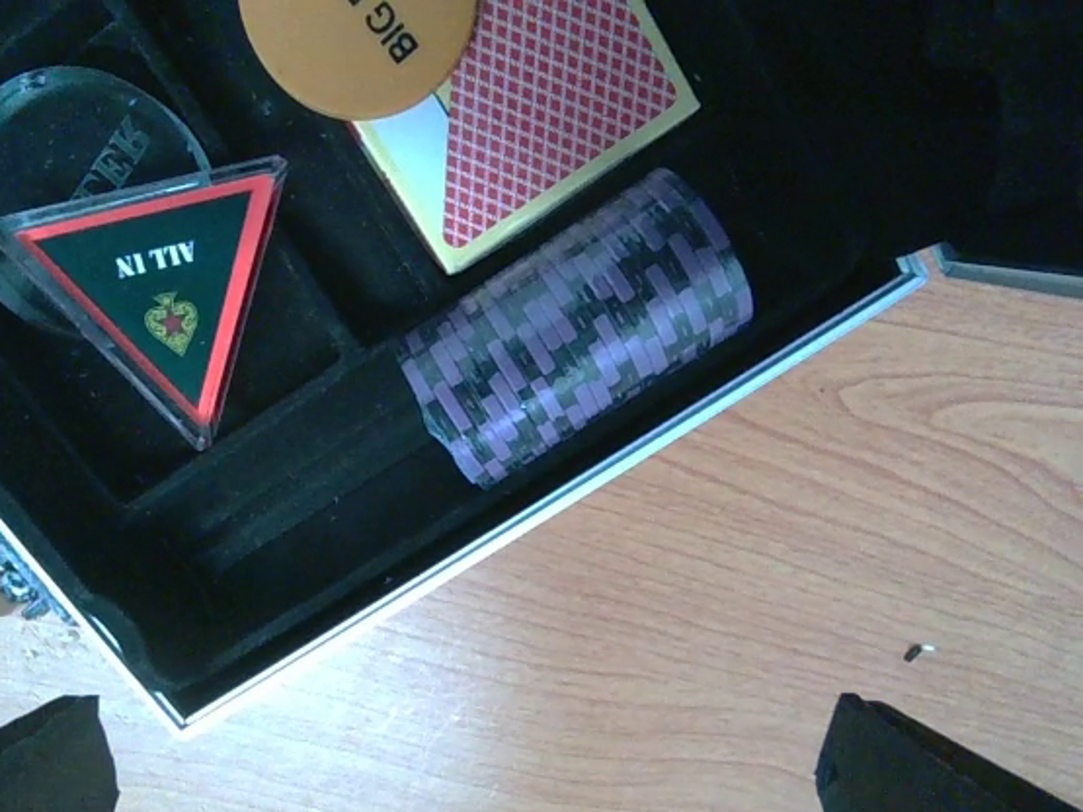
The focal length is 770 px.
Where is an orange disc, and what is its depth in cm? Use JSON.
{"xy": [352, 40], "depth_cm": 15.6}
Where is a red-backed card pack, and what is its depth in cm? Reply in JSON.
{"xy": [557, 118], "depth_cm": 16.2}
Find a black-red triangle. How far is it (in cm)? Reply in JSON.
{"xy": [157, 284], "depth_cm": 17.8}
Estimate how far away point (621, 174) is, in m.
0.167
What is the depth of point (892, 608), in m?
0.219
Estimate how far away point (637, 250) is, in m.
0.153
